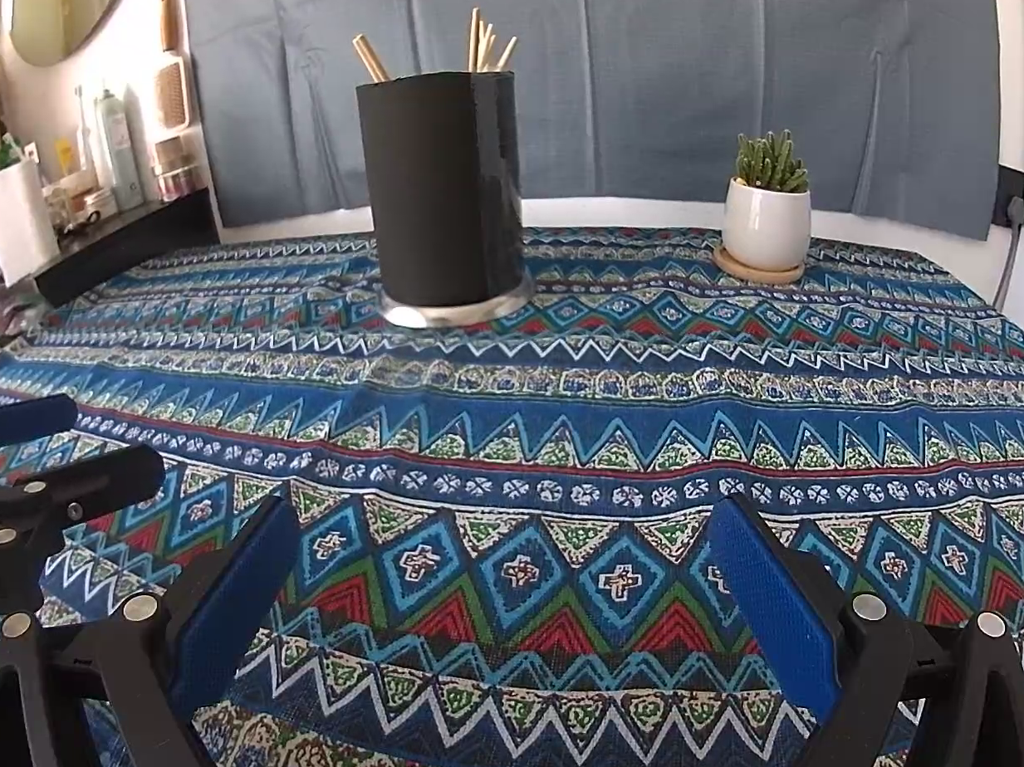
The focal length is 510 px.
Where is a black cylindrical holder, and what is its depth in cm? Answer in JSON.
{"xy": [437, 135], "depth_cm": 28.2}
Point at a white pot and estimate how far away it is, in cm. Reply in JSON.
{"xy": [769, 225], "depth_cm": 35.1}
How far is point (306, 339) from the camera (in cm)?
33.4
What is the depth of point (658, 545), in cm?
17.0
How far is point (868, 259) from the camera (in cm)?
40.9
